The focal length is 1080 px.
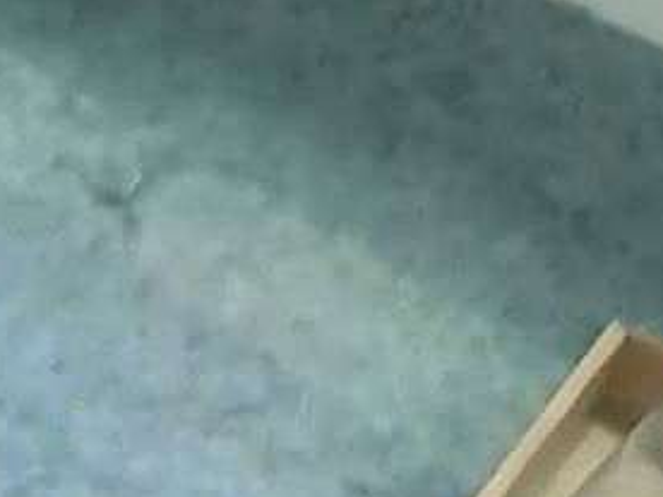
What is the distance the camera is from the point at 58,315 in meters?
0.348

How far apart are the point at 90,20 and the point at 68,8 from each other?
0.035 feet

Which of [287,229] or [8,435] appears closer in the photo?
[8,435]

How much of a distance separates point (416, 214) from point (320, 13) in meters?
0.099

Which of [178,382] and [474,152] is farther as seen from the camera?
[474,152]

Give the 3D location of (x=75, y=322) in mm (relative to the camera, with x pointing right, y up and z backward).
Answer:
(-83, -24, -347)

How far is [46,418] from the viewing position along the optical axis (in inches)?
12.91

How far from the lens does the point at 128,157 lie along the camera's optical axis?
0.385 m

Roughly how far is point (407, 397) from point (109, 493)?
0.098 metres

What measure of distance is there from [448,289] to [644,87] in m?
0.120

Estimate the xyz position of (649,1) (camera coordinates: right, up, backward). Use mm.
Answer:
(118, 92, -423)

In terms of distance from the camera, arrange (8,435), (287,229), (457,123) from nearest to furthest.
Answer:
(8,435), (287,229), (457,123)

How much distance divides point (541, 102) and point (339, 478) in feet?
0.555

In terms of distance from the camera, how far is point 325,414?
33.7cm

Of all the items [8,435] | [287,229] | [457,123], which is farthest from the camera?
[457,123]

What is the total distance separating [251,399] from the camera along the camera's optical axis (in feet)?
1.106

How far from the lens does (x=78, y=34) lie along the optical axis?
1.361 feet

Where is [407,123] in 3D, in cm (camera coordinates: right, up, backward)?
(2.7, 4.5, -40.3)

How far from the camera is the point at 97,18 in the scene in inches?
16.54

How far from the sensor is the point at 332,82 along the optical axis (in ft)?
1.348

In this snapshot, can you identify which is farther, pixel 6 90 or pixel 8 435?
pixel 6 90

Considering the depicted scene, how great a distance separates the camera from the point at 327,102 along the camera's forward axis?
406 millimetres

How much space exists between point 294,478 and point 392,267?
8.4 centimetres
